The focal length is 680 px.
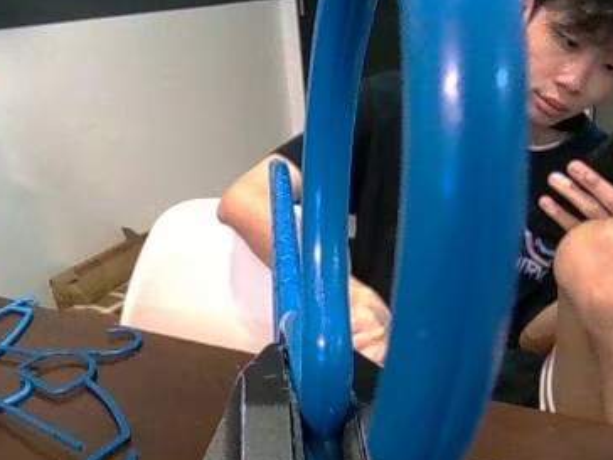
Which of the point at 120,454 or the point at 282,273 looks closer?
the point at 282,273

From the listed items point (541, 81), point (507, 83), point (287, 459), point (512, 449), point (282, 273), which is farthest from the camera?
point (541, 81)

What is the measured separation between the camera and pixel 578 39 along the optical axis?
835 mm

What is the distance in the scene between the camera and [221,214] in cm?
85.5

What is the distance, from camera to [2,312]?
2.625ft

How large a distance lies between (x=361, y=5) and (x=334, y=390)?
51 millimetres

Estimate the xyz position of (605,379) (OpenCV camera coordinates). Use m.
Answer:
(0.250, 0.126, 0.594)

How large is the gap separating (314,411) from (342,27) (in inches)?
2.02

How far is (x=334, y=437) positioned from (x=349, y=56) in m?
0.051

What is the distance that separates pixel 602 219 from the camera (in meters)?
0.623

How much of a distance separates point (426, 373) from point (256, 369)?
3.7cm

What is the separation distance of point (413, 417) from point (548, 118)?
35.16 inches

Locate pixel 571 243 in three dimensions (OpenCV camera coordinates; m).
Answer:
(0.231, 0.012, 0.624)

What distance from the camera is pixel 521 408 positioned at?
559 mm

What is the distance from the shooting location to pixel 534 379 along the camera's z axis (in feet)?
2.781

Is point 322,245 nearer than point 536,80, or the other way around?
point 322,245

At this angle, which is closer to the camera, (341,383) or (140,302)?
(341,383)

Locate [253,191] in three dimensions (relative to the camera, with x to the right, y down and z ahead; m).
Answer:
(-0.065, -0.047, 0.832)

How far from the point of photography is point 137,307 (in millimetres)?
890

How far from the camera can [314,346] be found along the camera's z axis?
3.39 inches

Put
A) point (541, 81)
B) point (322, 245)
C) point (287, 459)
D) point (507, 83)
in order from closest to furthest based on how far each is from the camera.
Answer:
point (507, 83), point (287, 459), point (322, 245), point (541, 81)

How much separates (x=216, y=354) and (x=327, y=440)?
0.610 m

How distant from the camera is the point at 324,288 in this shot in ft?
0.301
